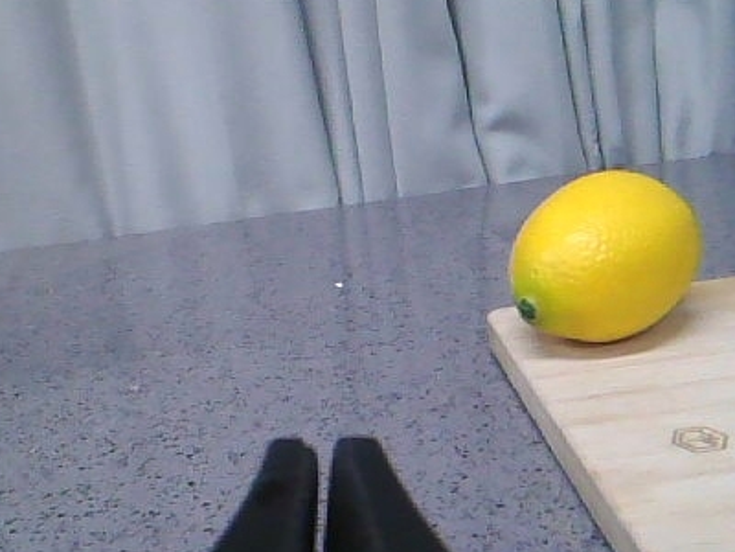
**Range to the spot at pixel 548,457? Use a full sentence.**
In camera coordinates, the spot at pixel 548,457 has a depth of 341 millimetres.

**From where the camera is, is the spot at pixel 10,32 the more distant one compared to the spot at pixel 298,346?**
yes

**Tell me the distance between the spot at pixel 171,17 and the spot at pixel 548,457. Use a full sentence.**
Measured point to point, the spot at pixel 171,17 and the spot at pixel 548,457 are 488 millimetres apart.

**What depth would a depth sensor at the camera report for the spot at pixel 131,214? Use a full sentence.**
From the lens, the spot at pixel 131,214 is about 736 millimetres away.

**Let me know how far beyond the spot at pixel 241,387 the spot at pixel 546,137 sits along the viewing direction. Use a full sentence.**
The spot at pixel 546,137 is more remote from the camera than the spot at pixel 241,387 by 311 millimetres.

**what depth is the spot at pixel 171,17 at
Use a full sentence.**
In camera coordinates, the spot at pixel 171,17 has a depth of 688 millimetres.

